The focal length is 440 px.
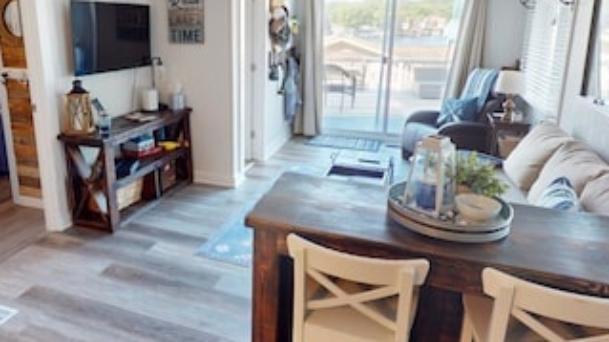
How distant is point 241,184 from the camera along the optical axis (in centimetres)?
448

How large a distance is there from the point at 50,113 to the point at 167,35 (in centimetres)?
142

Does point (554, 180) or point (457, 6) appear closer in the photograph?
point (554, 180)

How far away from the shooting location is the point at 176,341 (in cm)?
232

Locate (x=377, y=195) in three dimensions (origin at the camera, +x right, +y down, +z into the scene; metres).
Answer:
(0.27, 0.09, 1.90)

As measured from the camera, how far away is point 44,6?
9.27 ft

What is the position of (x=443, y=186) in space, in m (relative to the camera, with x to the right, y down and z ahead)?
(0.47, 0.04, 1.66)

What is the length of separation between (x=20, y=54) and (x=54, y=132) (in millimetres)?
862

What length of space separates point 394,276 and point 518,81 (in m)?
3.58

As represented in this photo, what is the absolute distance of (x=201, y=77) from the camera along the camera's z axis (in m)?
4.06

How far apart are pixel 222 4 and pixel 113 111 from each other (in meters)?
1.37

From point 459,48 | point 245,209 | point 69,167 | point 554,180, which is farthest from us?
point 459,48

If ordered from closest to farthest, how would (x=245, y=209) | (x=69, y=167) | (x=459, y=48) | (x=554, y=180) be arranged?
(x=554, y=180) → (x=69, y=167) → (x=245, y=209) → (x=459, y=48)

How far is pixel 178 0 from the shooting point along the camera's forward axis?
151 inches

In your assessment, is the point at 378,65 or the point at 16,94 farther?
the point at 378,65

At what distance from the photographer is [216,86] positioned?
13.3ft

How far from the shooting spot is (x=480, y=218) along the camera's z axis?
162 centimetres

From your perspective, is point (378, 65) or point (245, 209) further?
point (378, 65)

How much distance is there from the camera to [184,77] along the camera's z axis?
13.4ft

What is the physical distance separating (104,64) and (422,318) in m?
2.92

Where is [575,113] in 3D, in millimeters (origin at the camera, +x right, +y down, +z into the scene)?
(1840, -432, 3389)

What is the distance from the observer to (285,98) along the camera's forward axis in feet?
19.0

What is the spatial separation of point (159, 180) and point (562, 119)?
131 inches
